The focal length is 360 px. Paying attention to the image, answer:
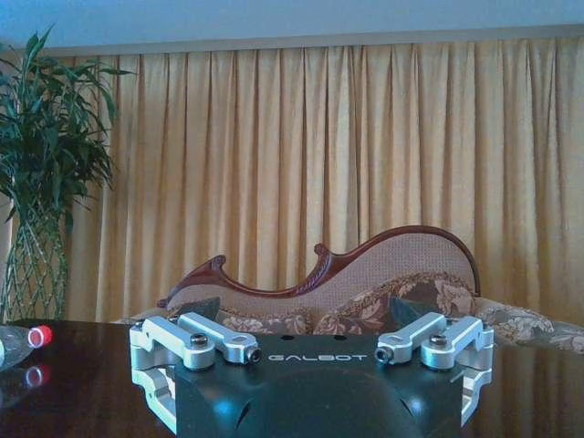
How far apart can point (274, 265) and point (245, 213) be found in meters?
0.409

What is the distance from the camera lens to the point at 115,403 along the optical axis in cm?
43.0

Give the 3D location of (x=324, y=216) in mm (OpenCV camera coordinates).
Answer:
(241, -32, 2415)

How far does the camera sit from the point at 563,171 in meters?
2.314

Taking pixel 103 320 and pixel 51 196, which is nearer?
pixel 51 196

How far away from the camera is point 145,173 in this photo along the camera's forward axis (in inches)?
102.77

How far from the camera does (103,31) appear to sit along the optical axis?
7.373 feet

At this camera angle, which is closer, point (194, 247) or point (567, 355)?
point (567, 355)

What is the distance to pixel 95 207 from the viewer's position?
2.626m

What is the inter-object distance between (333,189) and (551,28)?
168.5cm

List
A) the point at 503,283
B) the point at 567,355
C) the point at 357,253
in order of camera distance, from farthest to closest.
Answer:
1. the point at 503,283
2. the point at 357,253
3. the point at 567,355

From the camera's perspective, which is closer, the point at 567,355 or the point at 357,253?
the point at 567,355

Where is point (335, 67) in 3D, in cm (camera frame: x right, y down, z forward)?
(32.2, -106.7, 245.9)

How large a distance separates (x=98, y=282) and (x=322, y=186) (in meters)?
1.753

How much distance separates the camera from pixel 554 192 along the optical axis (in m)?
2.316

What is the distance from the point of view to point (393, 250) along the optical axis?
183.3 cm

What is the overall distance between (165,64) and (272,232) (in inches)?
58.49

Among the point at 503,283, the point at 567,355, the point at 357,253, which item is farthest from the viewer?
the point at 503,283

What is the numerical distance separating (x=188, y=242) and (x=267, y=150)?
868 millimetres

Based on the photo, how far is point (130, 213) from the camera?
8.559 feet

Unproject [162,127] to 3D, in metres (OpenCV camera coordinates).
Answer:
(-0.923, -0.691, 2.609)

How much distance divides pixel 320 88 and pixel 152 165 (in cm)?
132.8

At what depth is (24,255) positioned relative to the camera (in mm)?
1931
